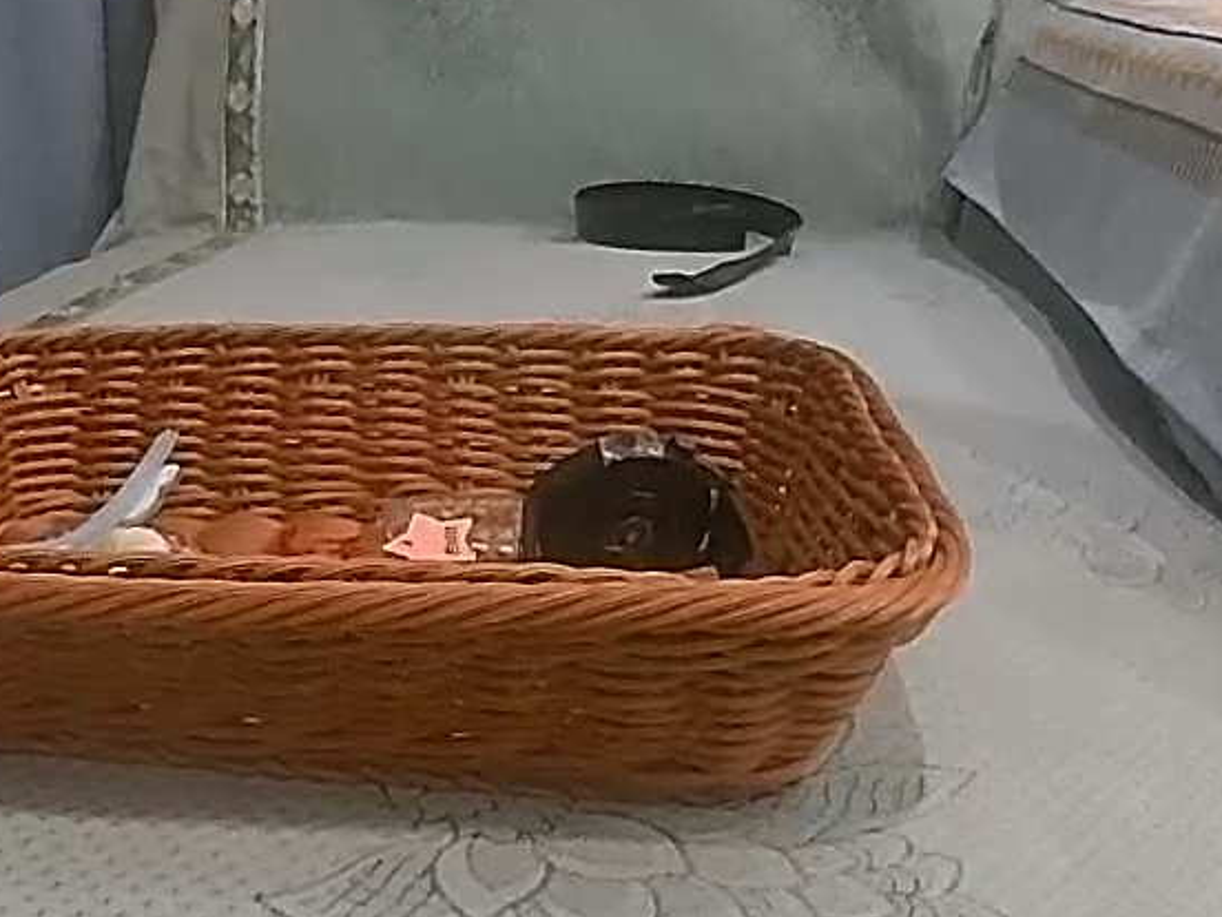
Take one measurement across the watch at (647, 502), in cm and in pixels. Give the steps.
True size ≈ 5.4 cm
Opposite edges: (529, 495), (741, 508)
Apparent size = √((741 − 529)² + (508 − 495)²) = 212 px
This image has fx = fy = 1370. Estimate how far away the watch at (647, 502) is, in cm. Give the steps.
Depth = focal length × true size / apparent size = 1370 × 5.4 / 212 = 34.9 cm
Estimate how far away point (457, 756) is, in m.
0.294
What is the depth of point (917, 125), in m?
1.051
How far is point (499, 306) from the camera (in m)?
0.780
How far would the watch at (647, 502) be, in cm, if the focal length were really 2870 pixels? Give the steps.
Depth = focal length × true size / apparent size = 2870 × 5.4 / 212 = 73.1 cm
